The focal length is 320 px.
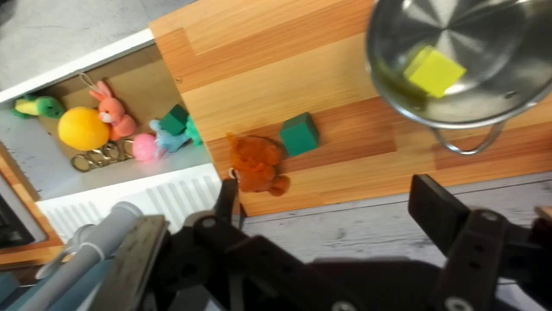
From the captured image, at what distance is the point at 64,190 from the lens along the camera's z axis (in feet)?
1.618

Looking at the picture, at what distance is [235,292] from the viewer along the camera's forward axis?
0.097 m

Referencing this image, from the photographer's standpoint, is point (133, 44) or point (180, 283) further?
point (133, 44)

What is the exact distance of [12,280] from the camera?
53.2cm

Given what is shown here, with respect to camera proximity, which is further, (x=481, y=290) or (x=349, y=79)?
(x=349, y=79)

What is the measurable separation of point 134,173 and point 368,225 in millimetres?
322

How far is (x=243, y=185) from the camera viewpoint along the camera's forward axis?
0.338m

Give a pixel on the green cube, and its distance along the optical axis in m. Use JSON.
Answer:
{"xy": [299, 133], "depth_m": 0.296}

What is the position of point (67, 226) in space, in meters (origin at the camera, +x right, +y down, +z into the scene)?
(-0.322, 0.110, 0.491)

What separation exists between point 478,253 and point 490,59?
22.0cm

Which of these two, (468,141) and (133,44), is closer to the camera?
(468,141)

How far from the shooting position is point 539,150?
0.914 feet

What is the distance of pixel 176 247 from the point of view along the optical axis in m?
0.109

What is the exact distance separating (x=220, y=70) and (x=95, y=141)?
25.4 centimetres

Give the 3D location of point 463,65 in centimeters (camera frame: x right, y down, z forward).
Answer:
(15.3, -7.3, 25.7)

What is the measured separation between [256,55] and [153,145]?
9.54 inches

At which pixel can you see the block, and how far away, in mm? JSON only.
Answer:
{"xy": [434, 71], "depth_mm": 242}

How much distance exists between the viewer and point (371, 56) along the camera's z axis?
0.763 feet

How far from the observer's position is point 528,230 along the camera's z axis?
116 millimetres
